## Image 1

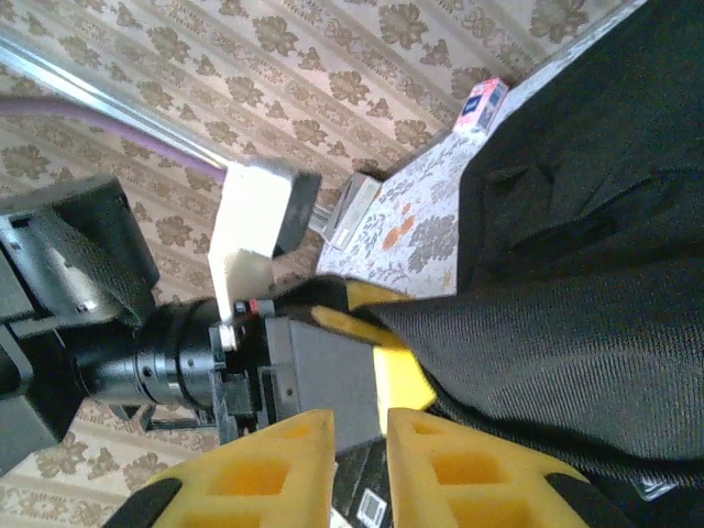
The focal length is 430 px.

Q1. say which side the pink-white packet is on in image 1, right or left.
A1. right

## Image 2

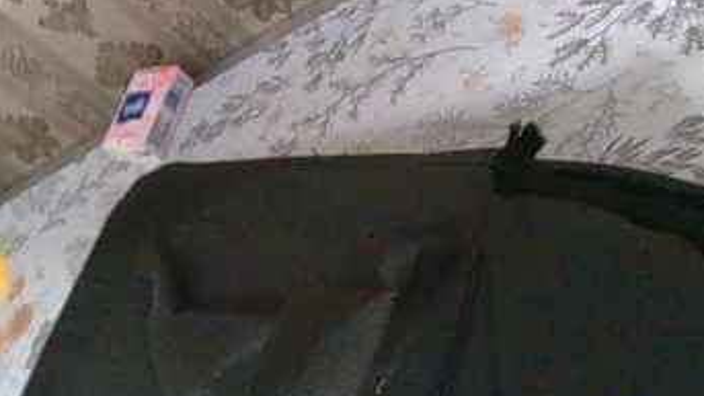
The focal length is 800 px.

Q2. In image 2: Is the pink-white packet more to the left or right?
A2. left

